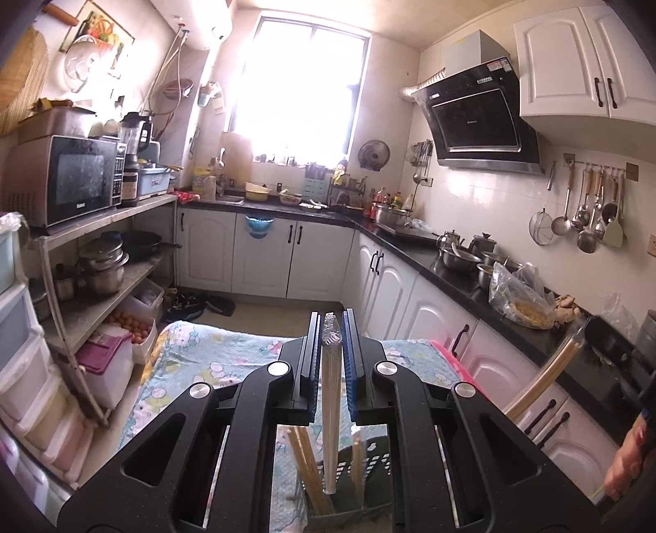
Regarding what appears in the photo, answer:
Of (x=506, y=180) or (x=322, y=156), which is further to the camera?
(x=322, y=156)

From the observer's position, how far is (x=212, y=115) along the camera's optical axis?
1747 mm

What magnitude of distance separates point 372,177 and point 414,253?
132.2 centimetres

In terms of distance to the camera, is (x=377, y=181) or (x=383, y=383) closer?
(x=383, y=383)

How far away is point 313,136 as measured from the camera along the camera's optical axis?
2.112 meters

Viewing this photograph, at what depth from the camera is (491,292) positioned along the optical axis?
0.622 metres

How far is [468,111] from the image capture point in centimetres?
108.1

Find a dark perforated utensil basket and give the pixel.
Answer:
(349, 504)

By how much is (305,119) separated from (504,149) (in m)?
1.707

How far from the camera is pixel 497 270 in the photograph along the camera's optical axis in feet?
2.100

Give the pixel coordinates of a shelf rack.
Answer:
(102, 309)

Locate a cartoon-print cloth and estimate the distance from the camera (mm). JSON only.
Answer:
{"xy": [213, 361], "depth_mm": 492}

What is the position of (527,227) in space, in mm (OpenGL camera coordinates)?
(997, 171, -967)

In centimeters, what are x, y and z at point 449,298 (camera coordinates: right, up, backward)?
(43.0, -13.1, -81.3)

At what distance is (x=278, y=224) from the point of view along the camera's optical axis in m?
1.651

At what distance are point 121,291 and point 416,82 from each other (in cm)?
293.0

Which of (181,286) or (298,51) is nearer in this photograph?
(181,286)

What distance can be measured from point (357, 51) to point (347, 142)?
106.2cm

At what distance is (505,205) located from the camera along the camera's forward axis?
1110 millimetres

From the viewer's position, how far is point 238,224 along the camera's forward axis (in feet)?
5.218

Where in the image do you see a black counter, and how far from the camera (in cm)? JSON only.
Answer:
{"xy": [451, 267], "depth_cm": 96.5}
